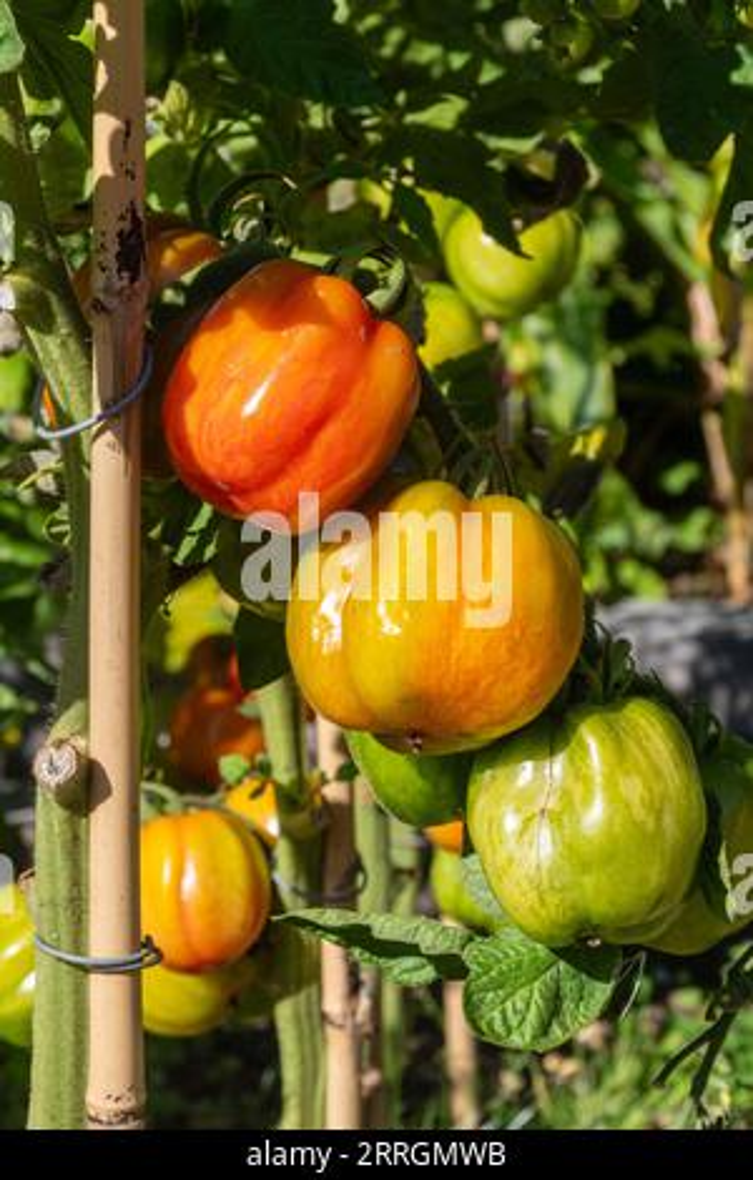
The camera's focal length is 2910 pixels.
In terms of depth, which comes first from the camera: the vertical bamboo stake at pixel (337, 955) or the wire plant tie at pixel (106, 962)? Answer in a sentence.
The wire plant tie is closer to the camera.
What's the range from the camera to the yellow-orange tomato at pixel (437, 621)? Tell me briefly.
72.0 cm, roughly.
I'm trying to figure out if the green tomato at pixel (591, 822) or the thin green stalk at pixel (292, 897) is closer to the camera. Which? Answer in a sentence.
Pretty sure it's the green tomato.
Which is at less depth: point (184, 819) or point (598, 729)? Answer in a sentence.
The nearer one is point (598, 729).
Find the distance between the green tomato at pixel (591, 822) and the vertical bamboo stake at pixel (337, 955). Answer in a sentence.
My estimate is 26.5 cm.
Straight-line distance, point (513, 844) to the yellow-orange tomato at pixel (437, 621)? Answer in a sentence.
It comes to 6.1 cm.
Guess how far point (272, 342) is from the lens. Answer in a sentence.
It's about 72.1 cm away.
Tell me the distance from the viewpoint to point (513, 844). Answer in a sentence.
The camera is 73.4 cm from point (513, 844).
